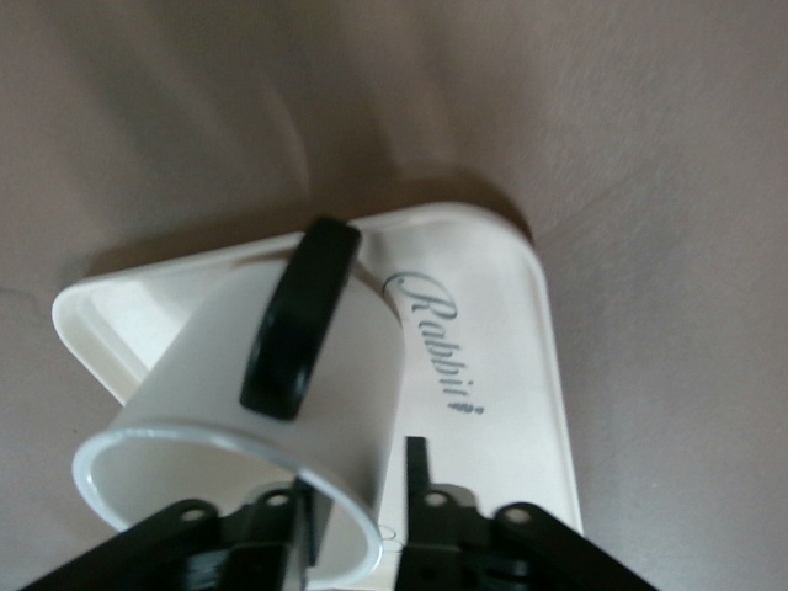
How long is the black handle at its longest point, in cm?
5.6 centimetres.
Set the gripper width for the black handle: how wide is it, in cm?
1.5 centimetres.
